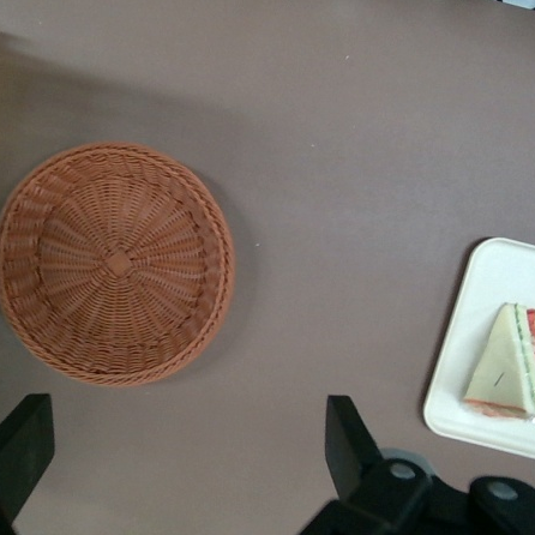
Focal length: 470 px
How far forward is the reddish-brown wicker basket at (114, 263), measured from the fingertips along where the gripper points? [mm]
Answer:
427 mm ahead.
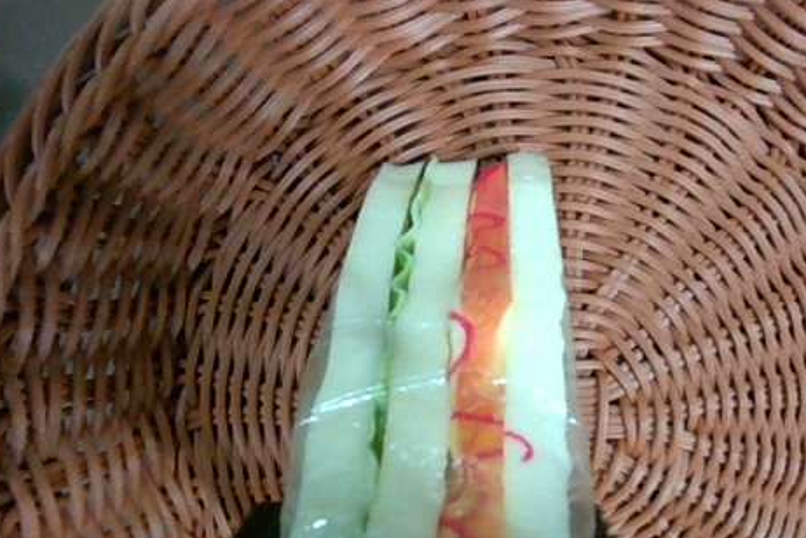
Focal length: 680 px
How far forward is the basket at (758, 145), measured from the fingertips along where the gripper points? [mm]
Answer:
50 mm ahead.
